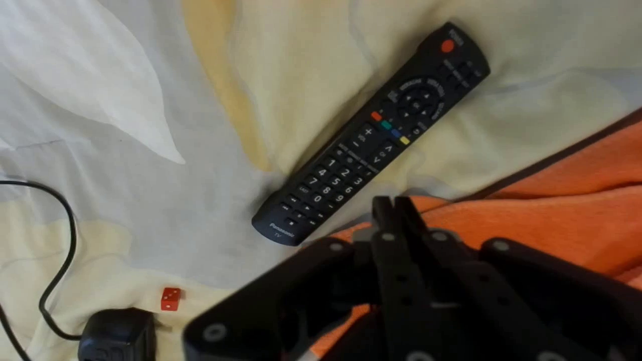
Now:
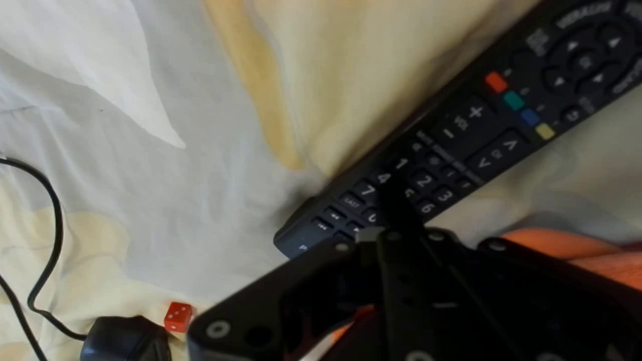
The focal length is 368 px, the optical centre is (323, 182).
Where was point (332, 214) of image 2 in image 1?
[291, 199]
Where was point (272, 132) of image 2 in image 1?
[249, 149]
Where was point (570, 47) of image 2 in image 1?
[407, 98]
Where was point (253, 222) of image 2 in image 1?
[235, 212]
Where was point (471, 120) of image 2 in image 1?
[366, 136]
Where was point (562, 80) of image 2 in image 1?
[407, 114]
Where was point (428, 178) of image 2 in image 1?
[347, 171]
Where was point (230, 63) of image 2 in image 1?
[222, 107]
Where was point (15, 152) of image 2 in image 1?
[36, 176]
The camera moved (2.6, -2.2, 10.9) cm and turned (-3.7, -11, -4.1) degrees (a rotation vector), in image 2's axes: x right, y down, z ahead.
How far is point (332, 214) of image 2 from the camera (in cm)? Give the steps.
In image 1: (291, 199)
Lens distortion: small
Without the rotation = (291, 199) rotated by (3.7, 11, 4.1) degrees = (362, 175)
Shift in y = 175 − 214 = -39 px
Pixels from centre = 175 − 182 = -7 px
Depth = (focal length × move down − pixels from centre × move ahead) / shift = (368 × (-2.2) − (-7) × 10.9) / (-39) = (-809.6 − (-76.3)) / (-39) = -733.3 / (-39) = 18.8 cm
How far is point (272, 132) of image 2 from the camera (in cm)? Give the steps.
In image 1: (249, 149)
Lens distortion: small
Without the rotation = (249, 149) rotated by (3.7, 11, 4.1) degrees = (324, 123)
Shift in x = 324 − 272 = 52 px
Pixels from centre = 324 − 323 = 1 px
Depth = (focal length × move right − pixels from centre × move ahead) / shift = (368 × 2.6 − 1 × 10.9) / 52 = (956.8 − 10.9) / 52 = 945.9 / 52 = 18.2 cm
